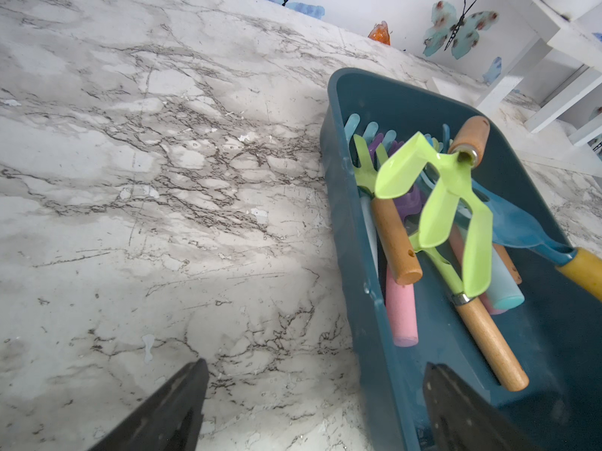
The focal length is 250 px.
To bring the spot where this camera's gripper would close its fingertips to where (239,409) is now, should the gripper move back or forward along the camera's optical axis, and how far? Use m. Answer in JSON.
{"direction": "forward", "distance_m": 0.068}

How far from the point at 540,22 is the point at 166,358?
51.1 cm

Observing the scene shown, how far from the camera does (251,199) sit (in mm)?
237

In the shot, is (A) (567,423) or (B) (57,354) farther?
(A) (567,423)

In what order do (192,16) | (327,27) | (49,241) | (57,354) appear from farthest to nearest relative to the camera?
(327,27) → (192,16) → (49,241) → (57,354)

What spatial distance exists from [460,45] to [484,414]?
690 mm

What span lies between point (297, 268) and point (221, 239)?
0.219 feet

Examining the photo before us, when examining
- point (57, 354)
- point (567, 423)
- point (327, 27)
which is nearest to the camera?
point (57, 354)

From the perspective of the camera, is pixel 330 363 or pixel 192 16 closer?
pixel 330 363

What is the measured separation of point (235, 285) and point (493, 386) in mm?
246

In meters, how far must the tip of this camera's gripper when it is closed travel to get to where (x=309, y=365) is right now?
0.102

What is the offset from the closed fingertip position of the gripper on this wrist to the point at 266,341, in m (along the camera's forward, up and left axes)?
(0.091, -0.027, 0.030)

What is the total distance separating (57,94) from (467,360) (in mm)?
423

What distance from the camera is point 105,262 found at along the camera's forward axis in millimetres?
180

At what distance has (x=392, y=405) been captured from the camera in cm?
12.5

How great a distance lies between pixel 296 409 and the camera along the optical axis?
170mm

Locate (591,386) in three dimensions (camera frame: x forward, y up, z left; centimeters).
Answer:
(21.2, -13.8, -26.4)

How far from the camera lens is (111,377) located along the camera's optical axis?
0.502 feet

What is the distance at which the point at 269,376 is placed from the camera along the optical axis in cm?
17.5

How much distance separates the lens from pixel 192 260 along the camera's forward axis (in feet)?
0.646

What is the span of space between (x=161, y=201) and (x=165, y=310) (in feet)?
0.272

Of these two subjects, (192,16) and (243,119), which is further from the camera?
(192,16)

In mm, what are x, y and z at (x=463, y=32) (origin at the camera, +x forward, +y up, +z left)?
(512, 374, -337)

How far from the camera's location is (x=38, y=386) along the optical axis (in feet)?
0.470

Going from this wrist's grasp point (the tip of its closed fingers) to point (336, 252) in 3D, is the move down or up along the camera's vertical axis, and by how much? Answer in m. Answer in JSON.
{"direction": "up", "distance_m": 0.028}

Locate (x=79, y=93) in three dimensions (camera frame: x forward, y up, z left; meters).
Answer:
(0.236, 0.109, 0.194)

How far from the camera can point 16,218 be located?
17.7cm
